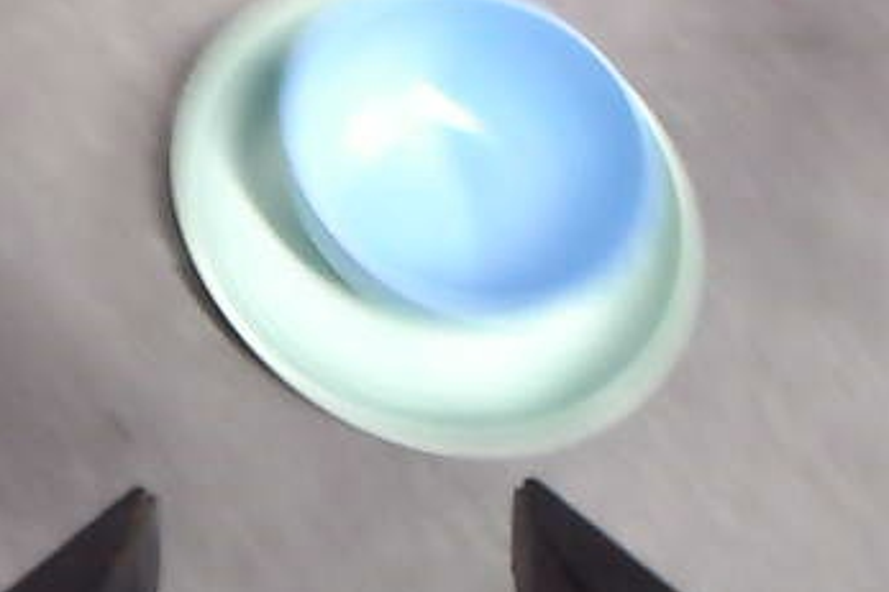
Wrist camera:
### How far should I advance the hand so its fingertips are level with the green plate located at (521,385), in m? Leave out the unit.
0.273

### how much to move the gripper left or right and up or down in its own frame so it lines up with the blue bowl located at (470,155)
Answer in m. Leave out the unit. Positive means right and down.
0.051, 0.060

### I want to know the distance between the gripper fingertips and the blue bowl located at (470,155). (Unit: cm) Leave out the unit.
35.1

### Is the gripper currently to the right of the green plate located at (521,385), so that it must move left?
no

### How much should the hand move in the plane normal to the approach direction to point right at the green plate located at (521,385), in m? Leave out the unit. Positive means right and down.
0.065, 0.127

